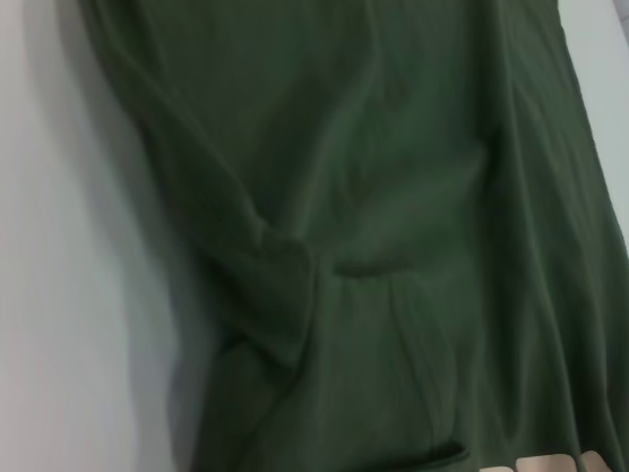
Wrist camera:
Q: Distance, the surface at column 503, row 398 to the surface at column 371, row 154?
[A] 8.4 centimeters
[B] 12.3 centimeters
A: B
Q: Distance, the surface at column 463, row 369 to the surface at column 328, row 264?
[A] 8.2 centimeters
[B] 14.0 centimeters
A: A
Q: Distance, the surface at column 571, row 319 to the surface at column 112, row 363?
[A] 16.1 centimeters
[B] 27.2 centimeters
[C] 9.5 centimeters
[D] 46.0 centimeters
A: B
Q: Can you tell how far the surface at column 503, row 398 is from the camera?
[A] 14.6 centimeters
[B] 7.0 centimeters
[C] 30.7 centimeters
A: C
